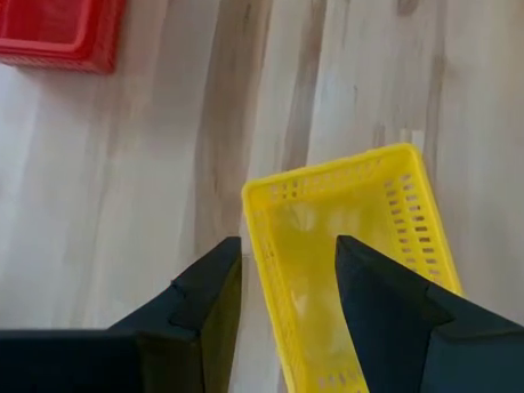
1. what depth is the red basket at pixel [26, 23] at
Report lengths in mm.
297 millimeters
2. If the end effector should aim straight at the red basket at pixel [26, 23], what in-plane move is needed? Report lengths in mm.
200 millimeters left, 82 millimeters up
